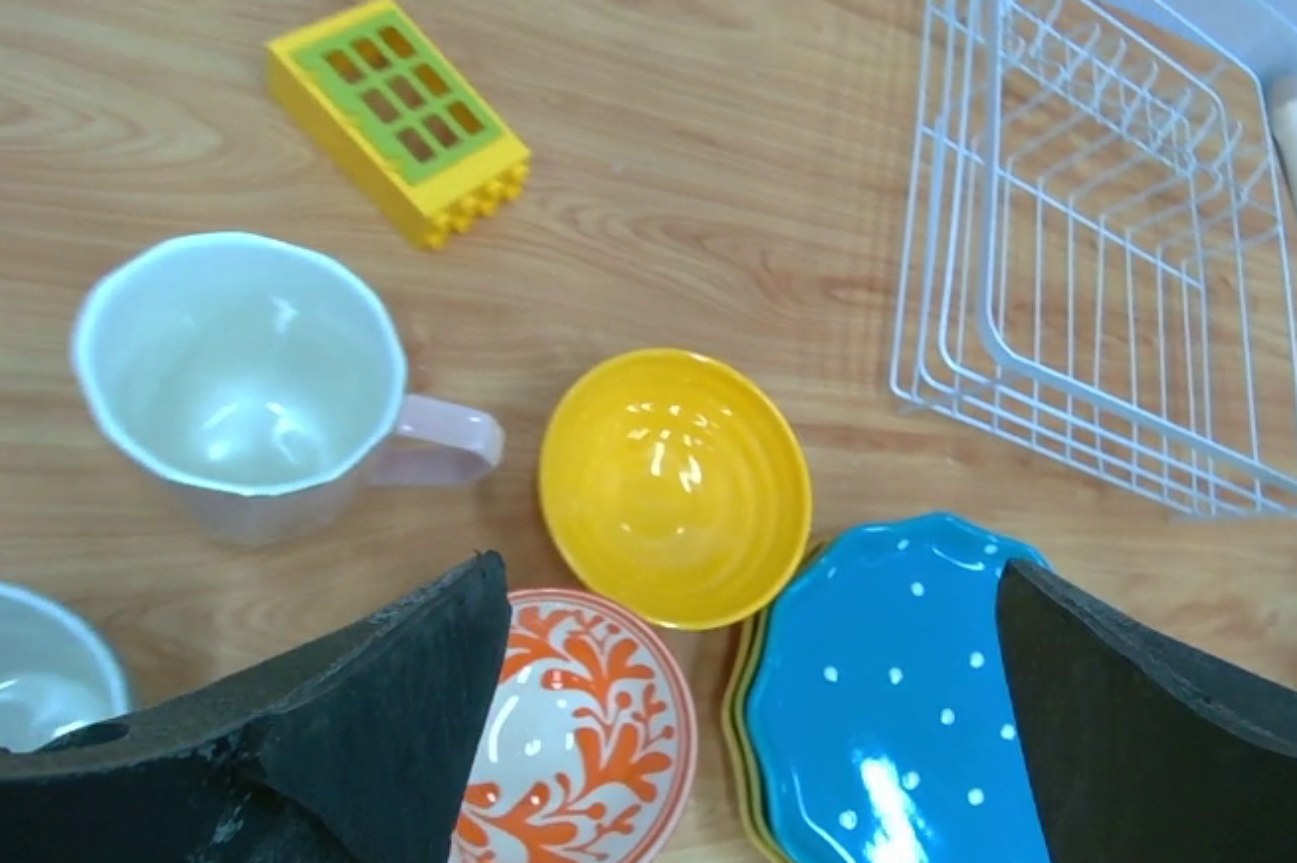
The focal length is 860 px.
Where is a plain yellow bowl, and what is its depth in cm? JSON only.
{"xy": [678, 497], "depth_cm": 40.1}
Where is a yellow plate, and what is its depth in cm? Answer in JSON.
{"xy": [747, 774], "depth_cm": 37.4}
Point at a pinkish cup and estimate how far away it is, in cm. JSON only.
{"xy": [240, 359], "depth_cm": 30.9}
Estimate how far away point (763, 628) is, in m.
0.388
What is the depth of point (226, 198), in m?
0.363
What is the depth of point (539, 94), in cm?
45.1
